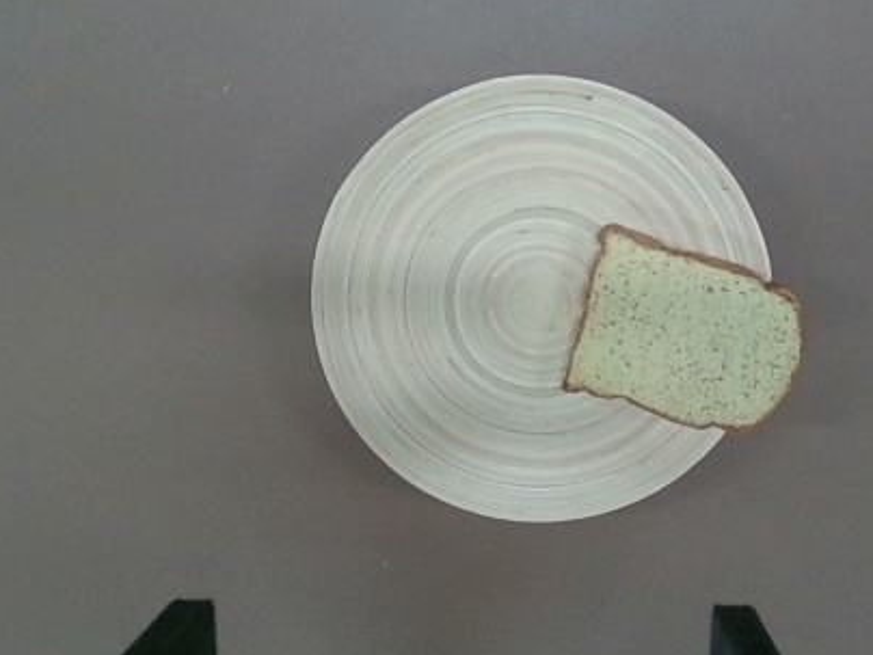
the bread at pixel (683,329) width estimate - 14.1 cm.
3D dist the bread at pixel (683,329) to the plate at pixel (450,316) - 15.7 cm.
